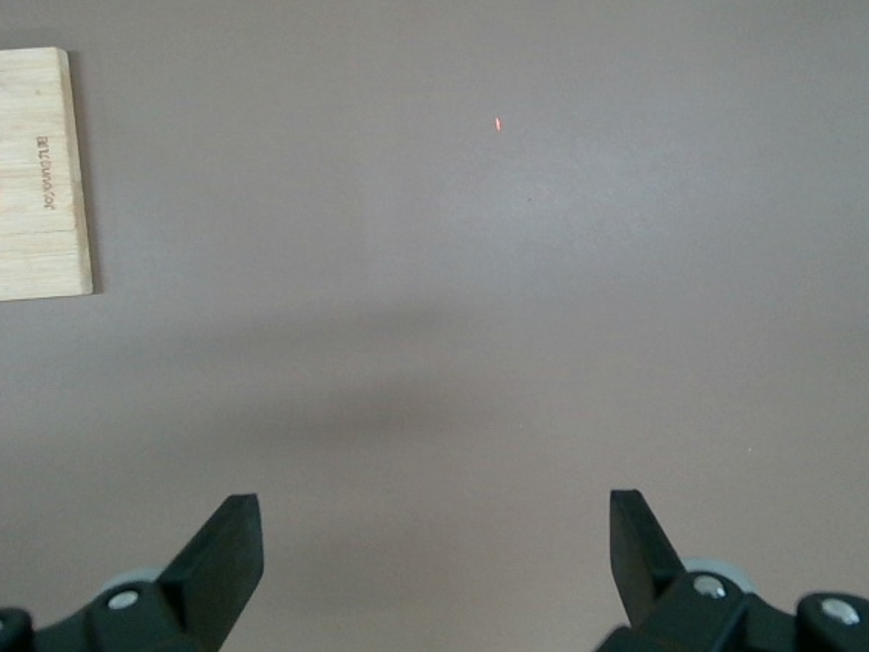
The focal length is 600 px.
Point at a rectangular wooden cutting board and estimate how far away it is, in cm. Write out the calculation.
Pixel: (34, 226)
Edge pixels: (21, 49), (37, 297)
Apparent size = √((37 - 21)² + (297 - 49)²) = 249 px
Real size ≈ 23.7 cm
Distance = focal length × real size / apparent size = 600 × 23.7 / 249 = 57.1 cm
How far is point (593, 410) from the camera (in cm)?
59.8
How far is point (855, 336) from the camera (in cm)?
59.2
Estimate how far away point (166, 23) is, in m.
0.572
